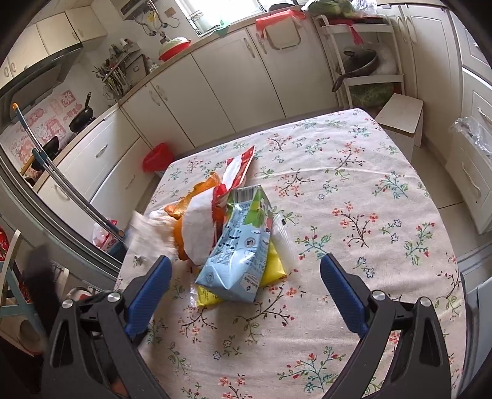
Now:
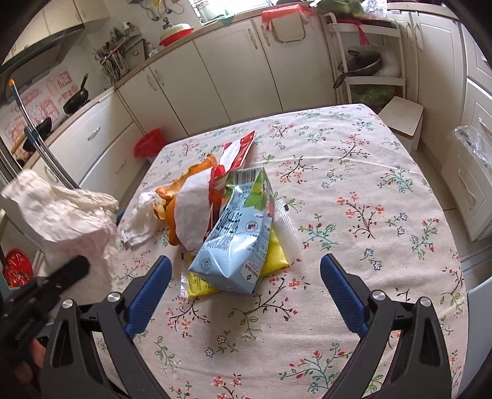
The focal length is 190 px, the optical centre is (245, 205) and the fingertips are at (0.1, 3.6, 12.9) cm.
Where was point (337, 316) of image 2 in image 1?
[331, 321]
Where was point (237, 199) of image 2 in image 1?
[237, 217]
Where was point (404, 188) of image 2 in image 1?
[399, 194]
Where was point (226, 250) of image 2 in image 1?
[227, 264]
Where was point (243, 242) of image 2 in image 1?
[242, 257]
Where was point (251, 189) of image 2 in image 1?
[250, 207]
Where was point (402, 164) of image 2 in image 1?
[398, 168]
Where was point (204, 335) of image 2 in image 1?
[212, 340]
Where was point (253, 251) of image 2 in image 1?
[251, 265]
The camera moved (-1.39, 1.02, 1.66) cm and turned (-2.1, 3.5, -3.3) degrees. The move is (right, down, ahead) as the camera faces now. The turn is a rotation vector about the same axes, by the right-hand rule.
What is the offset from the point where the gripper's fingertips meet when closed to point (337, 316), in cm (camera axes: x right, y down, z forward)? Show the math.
Same point in image 1: (331, 321)
Lens distortion: too large to triangulate
Depth by eye ≈ 12.0 cm
Right of the camera ≈ 7.3 cm
Down from the camera ≈ 8.9 cm
Offset = (right, down, depth) − fingertips = (7.3, 8.9, 12.0) − (0.1, 3.6, 12.9) = (7.2, 5.3, -0.9) cm
Between the fingers? no
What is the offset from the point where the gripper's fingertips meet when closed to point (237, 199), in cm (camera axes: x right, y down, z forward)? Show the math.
Same point in image 1: (237, 217)
Lens distortion: small
With the camera's turn undone = (237, 217) rotated by (2.1, -3.5, 3.3) degrees = (225, 209)
Shift in x = 225 − 237 = -12 px
Pixels from centre = 225 − 245 = -20 px
Depth = (focal length × move right − pixels from centre × move ahead) ÷ shift = (190 × (-1.39) − (-20) × 1.66) ÷ (-12) = (-264.1 − (-33.2)) ÷ (-12) = -230.9 ÷ (-12) = 19.2 cm
Right of the camera = (x − centre x) × depth ÷ focal length = (237 − 245) × 19.2 ÷ 190 = -0.8 cm
Down from the camera = (y − centre y) × depth ÷ focal length = (199 − 205) × 19.2 ÷ 190 = -0.6 cm
Offset = (right, down, depth) − fingertips = (-0.8, -0.6, 19.2) − (0.1, 3.6, 12.9) = (-0.9, -4.2, 6.3) cm
Between the fingers? no
